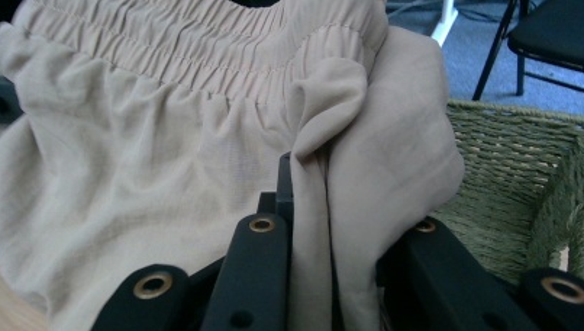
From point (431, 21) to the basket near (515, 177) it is 168.3 centimetres.
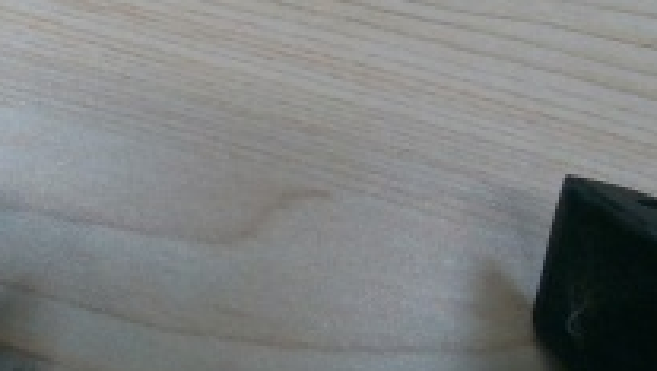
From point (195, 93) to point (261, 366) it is 4.8 centimetres.
